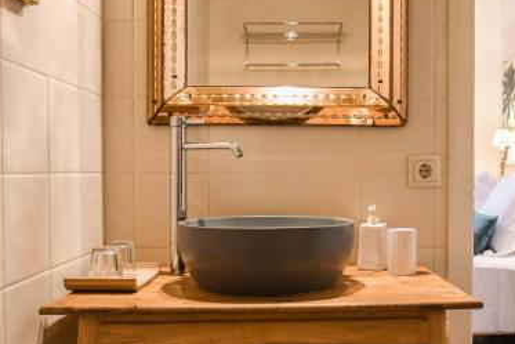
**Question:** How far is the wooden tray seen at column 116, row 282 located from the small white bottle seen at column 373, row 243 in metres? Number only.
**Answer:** 0.62

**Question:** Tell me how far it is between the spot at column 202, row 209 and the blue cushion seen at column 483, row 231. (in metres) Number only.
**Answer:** 1.80

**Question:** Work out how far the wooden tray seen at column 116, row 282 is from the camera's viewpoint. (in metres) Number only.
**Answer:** 2.00

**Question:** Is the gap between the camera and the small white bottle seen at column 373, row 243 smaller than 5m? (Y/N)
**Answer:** Y.

